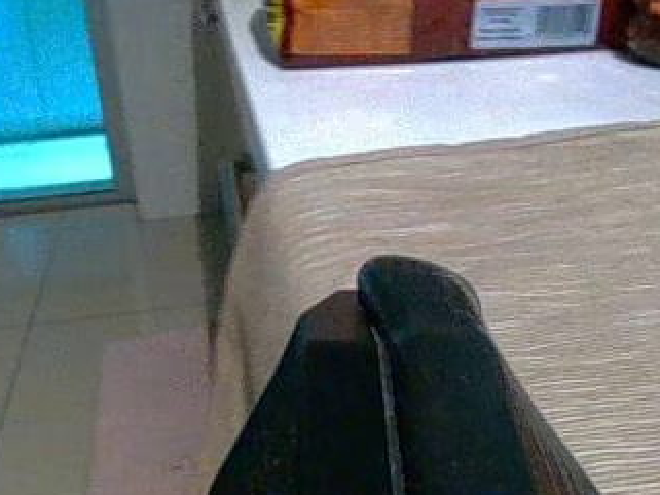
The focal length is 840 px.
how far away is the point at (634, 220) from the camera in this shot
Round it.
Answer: 9 inches.
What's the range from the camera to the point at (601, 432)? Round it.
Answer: 6 inches.
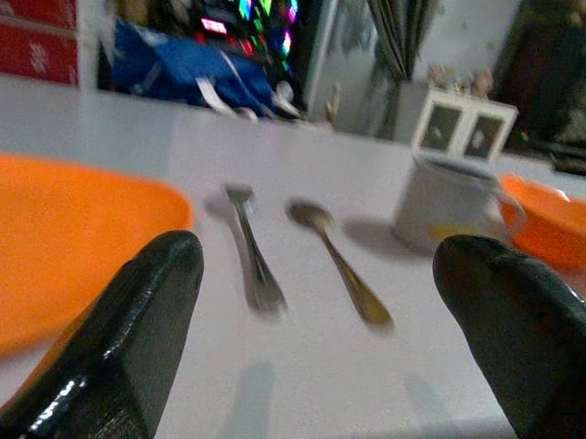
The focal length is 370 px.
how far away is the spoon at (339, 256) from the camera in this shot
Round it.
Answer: 12 inches.
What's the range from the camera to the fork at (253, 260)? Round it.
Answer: 10 inches.
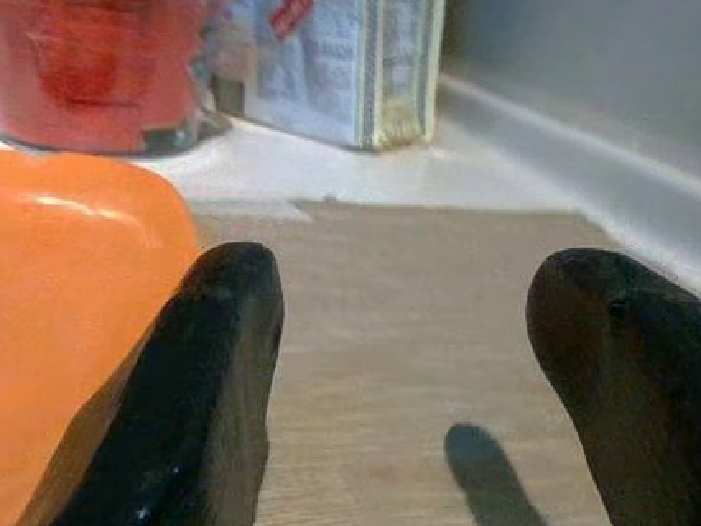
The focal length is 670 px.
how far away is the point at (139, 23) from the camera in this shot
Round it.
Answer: 12 inches.
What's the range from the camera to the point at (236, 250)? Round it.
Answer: 4 inches.
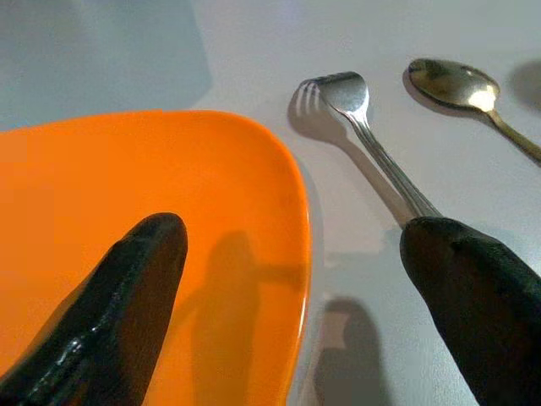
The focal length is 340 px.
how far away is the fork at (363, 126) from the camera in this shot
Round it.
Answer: 7 inches.
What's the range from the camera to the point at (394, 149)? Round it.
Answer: 7 inches.
